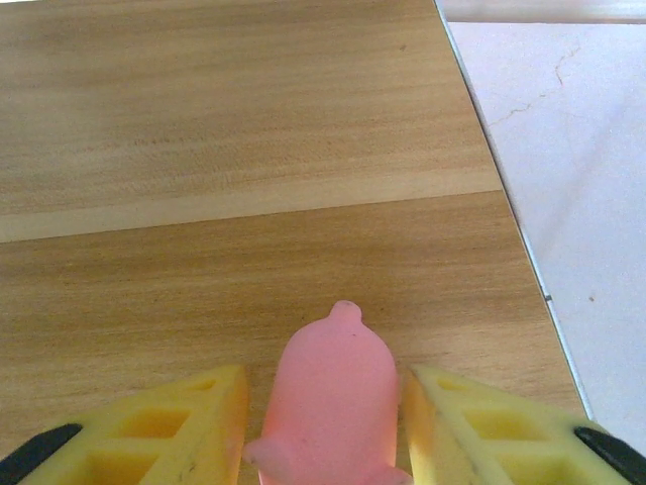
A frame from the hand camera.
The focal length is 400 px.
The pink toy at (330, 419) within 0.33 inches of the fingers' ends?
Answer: No.
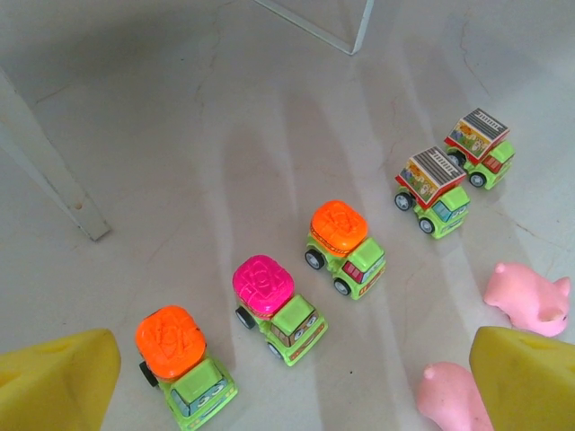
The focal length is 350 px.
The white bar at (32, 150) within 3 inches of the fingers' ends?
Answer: No.
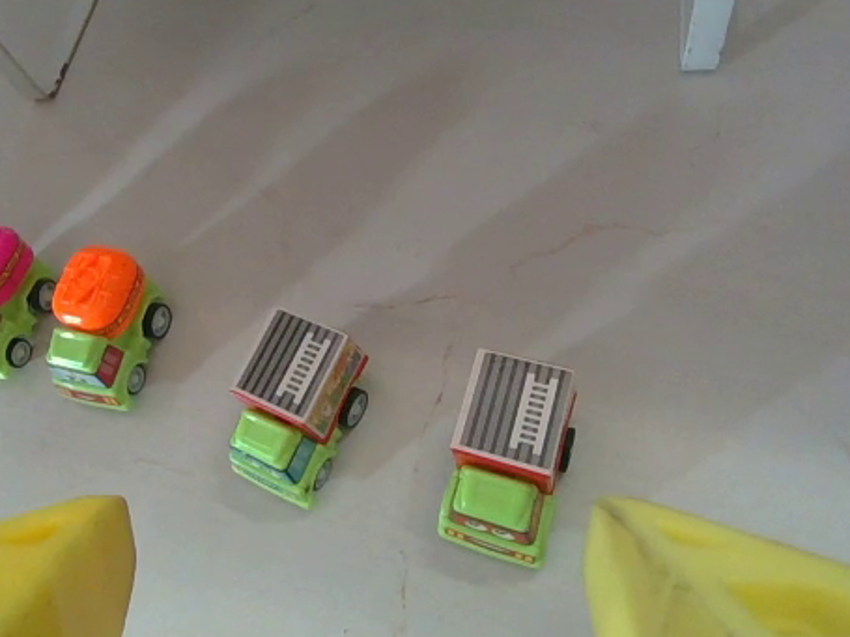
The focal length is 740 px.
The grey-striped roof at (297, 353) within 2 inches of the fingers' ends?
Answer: No.
